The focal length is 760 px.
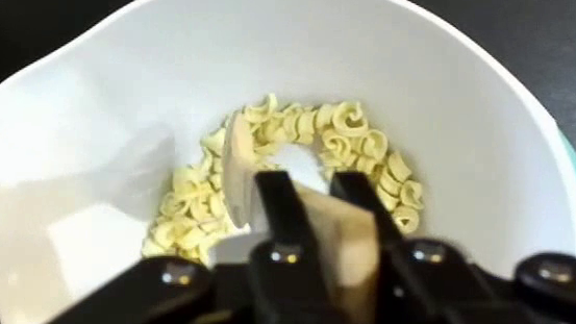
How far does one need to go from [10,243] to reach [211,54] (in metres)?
0.143

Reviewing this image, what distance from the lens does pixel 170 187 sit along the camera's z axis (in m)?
0.452

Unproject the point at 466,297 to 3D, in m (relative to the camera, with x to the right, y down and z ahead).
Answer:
(0.026, 0.020, 0.120)

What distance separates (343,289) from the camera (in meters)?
0.143

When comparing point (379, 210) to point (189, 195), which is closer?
point (379, 210)

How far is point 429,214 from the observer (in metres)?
0.445

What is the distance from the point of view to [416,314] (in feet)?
0.389

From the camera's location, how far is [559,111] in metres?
0.529

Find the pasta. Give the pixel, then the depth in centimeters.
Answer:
[365, 146], 43.9 centimeters

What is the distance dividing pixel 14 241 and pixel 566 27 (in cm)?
37.7

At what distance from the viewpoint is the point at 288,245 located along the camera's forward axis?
5.18 inches

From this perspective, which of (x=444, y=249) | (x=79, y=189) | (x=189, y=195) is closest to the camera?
(x=444, y=249)

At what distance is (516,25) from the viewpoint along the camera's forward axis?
532 millimetres

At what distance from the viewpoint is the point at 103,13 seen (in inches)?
22.19

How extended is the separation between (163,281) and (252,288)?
1.4cm

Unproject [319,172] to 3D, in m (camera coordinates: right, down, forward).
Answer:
(0.017, 0.006, 0.448)

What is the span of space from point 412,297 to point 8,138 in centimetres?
29.5
